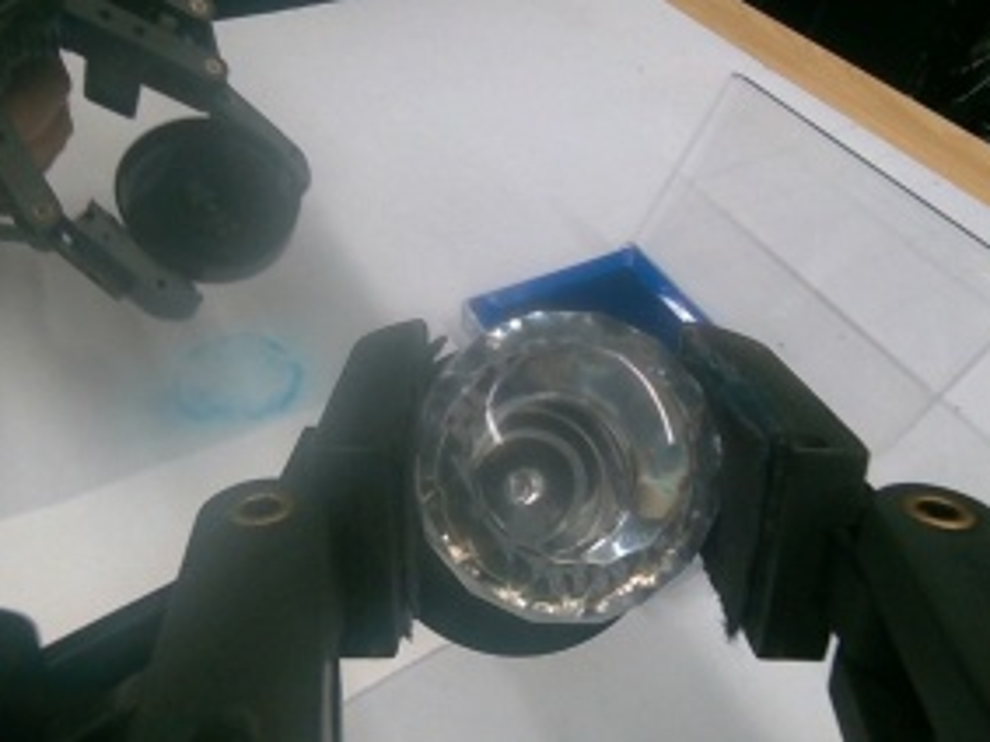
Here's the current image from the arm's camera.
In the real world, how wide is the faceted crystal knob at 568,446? 3.3 centimetres.
